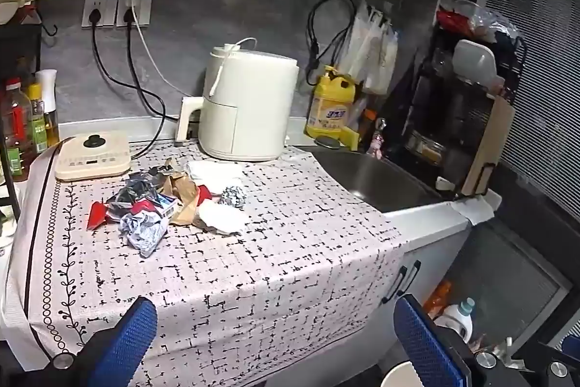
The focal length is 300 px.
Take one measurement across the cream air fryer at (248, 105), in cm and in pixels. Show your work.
Physical span ≈ 20.8 cm
Opposite edges: (201, 96), (289, 114)
Span in the image = √((289 - 201)² + (114 - 96)²) = 90 px
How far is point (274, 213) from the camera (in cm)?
54.5
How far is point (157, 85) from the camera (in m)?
0.708
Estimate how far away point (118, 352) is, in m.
0.082
